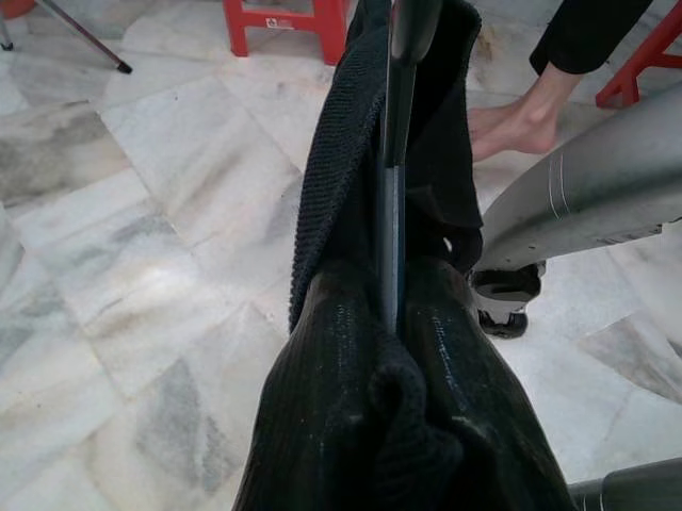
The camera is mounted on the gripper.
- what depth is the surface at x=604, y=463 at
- It's 0.770m away.
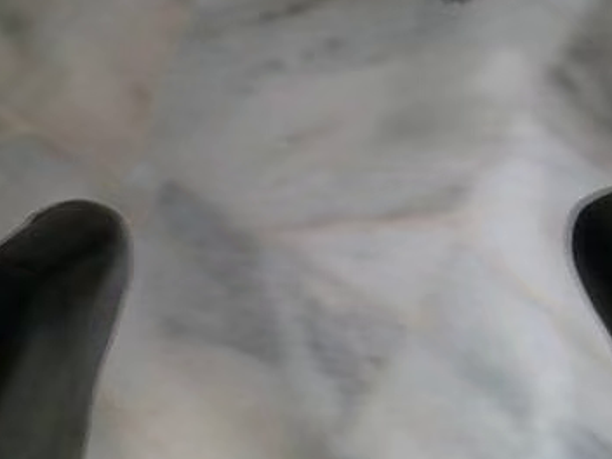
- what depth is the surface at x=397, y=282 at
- It's 0.624m away.
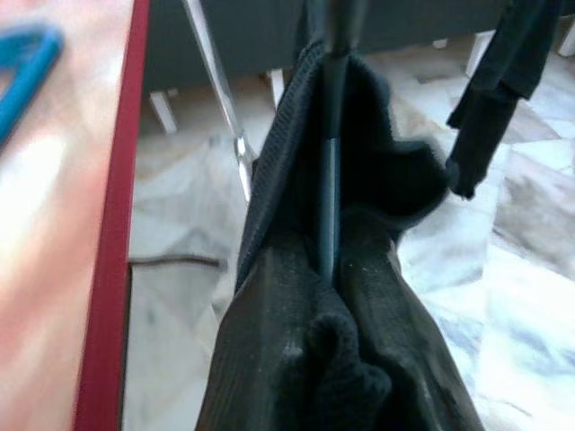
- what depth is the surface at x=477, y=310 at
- It's 0.807m away.
